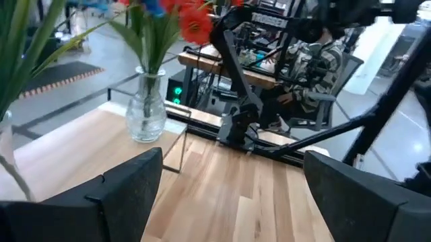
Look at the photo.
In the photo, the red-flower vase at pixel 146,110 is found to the left of the gripper.
